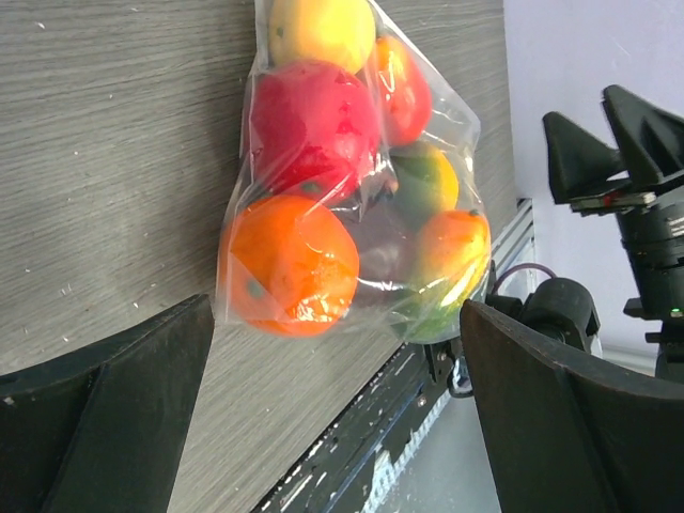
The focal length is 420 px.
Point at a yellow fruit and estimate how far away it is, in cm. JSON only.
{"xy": [331, 31], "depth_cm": 23.0}
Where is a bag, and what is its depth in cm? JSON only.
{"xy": [357, 227], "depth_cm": 23.5}
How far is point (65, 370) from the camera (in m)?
0.081
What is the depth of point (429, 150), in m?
0.301
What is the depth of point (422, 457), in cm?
47.9
